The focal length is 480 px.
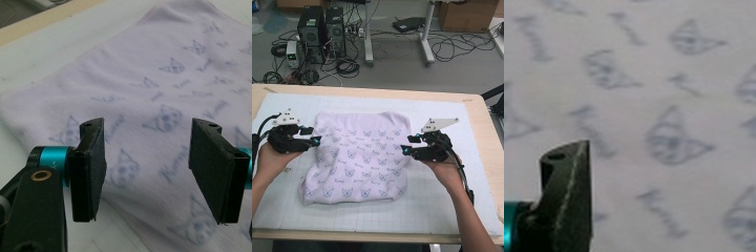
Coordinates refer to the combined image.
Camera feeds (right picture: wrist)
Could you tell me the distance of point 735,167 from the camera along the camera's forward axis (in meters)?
0.21

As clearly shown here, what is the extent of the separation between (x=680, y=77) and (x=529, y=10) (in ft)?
0.35

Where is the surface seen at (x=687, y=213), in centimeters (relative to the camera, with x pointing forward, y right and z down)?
(19.7, 2.4, 3.7)

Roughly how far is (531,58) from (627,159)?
0.09 m

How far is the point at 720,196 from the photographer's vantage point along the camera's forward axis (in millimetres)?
202

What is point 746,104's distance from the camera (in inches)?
9.30

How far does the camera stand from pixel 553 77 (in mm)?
252

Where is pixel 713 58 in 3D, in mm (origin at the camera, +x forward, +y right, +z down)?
(258, 44, -36)

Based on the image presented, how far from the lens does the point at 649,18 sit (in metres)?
0.28

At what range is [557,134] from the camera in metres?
0.23

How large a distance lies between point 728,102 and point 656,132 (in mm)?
41

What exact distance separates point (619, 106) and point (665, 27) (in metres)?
0.07

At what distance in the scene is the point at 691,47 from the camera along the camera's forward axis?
10.40 inches

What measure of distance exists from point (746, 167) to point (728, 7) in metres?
0.12

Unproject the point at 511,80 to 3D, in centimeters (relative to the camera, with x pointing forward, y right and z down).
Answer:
(25.1, -6.2, -2.4)

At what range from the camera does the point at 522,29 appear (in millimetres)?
280

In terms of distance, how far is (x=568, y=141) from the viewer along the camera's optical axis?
0.731ft

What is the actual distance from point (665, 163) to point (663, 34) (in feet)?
0.29

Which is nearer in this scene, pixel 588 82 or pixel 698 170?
pixel 698 170
